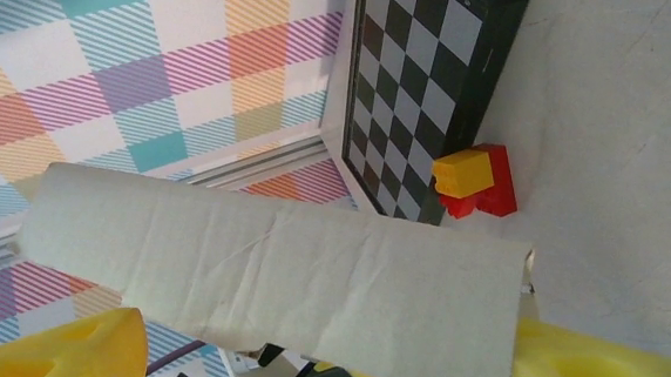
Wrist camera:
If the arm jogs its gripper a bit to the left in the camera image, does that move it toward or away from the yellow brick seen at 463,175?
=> Away from
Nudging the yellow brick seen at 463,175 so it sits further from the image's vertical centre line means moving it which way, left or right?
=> Right
